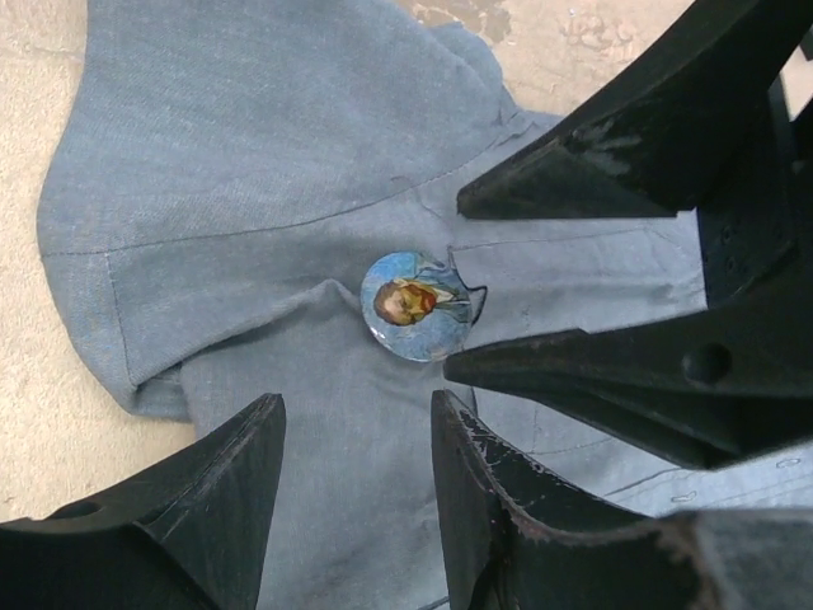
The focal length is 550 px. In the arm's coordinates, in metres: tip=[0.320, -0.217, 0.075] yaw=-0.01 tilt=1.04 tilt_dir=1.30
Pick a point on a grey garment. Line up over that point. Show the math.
Grey garment: pixel (286, 126)
Spot straight below the gripper: (309, 400)
Offset right in the picture ≈ -0.013 m
Offset up in the picture ≈ 0.096 m
Picture right, in the arm's axes = (cos(yaw), sin(yaw)) = (cos(-0.01), sin(-0.01)) = (1.000, -0.010)
Picture up, in the arm's axes = (-sin(yaw), cos(yaw)) = (0.010, 1.000)
Move = offset right * picture right + offset up * picture up = -0.013 * (1.000, -0.010) + 0.096 * (0.010, 1.000) = (-0.012, 0.096) m
New position = tip + move = (0.320, -0.217) + (-0.012, 0.096) = (0.308, -0.121) m
Length of the move = sqrt((-0.012)^2 + 0.096^2) = 0.097 m
Lined up to begin with (within 0.02 m)? 0.097 >= 0.02, so no
